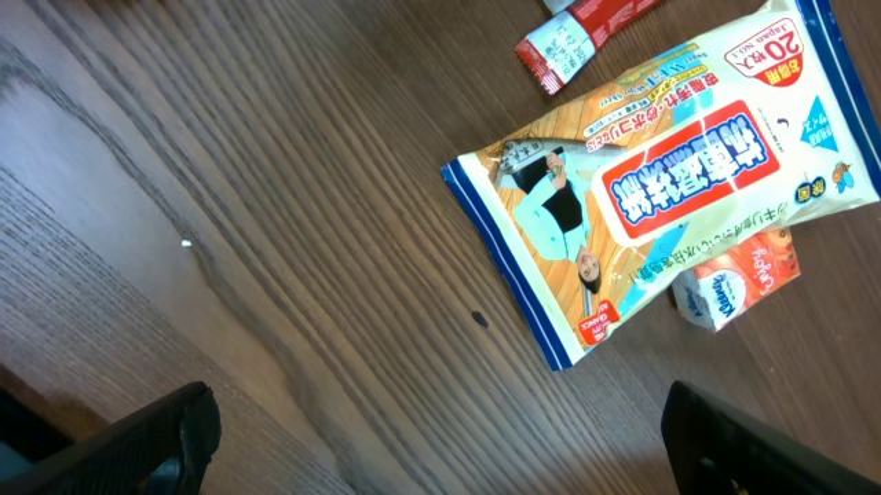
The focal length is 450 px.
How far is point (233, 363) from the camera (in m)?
0.248
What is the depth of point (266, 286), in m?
0.243
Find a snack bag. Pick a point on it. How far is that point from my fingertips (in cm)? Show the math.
Where the fingertips would meet: pixel (436, 406), depth ~ 9.5 cm
Snack bag: pixel (713, 150), depth ~ 23.4 cm
Forward = object depth - fingertip depth = 23.4 - 9.5 = 13.9 cm
Right of the fingertips ~ 14.5 cm
Down from the fingertips ~ -8.6 cm
Distance = sqrt(forward**2 + right**2 + down**2) = sqrt(13.9**2 + 14.5**2 + (-8.6)**2) = 21.8 cm
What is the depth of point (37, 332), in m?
0.226
